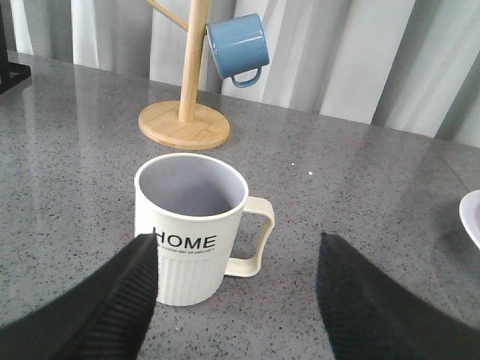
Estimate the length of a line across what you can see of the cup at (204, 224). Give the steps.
True size ≈ 10.7 cm
Opposite edges: (181, 153), (222, 277)
Size in the image = √((222 - 181)² + (277 - 153)²) = 131 px
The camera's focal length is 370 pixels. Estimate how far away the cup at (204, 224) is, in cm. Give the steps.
Depth = focal length · true size / size in the image = 370 · 10.7 / 131 = 30.2 cm
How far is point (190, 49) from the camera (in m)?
0.473
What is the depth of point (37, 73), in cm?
59.2
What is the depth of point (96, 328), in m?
0.070
